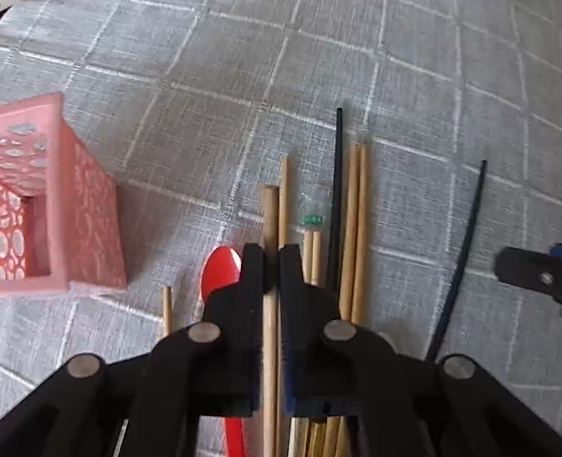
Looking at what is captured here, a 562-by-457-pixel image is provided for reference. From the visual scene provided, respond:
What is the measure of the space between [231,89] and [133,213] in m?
0.10

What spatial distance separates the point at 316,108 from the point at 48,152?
0.18 metres

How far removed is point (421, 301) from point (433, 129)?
0.398 feet

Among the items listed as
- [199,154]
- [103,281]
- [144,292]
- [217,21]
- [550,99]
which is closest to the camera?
[103,281]

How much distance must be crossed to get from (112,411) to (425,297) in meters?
0.20

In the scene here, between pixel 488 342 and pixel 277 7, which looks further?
pixel 277 7

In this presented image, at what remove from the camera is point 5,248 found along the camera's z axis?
0.18 meters

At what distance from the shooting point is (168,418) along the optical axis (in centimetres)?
5.8

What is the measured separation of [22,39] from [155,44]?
0.12 metres

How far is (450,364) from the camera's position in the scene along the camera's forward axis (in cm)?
7.0

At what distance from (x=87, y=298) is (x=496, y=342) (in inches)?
10.27

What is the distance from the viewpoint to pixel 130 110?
0.23 metres

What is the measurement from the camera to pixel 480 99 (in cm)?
26.8

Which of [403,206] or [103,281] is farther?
[403,206]

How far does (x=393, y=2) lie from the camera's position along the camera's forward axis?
0.28 metres

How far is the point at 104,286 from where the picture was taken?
6.68 inches

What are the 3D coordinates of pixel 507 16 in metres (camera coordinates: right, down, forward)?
(0.232, -0.199, 0.296)

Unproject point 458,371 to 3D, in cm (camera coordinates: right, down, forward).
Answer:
(3.5, 3.0, 6.8)

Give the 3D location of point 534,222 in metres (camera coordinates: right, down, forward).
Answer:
(0.193, 0.004, 0.250)

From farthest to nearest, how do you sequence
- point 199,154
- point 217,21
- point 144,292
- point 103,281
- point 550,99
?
point 550,99
point 217,21
point 199,154
point 144,292
point 103,281

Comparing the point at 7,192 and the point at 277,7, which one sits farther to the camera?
the point at 277,7

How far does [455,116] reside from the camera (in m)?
0.26

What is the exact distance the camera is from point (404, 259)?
234 millimetres
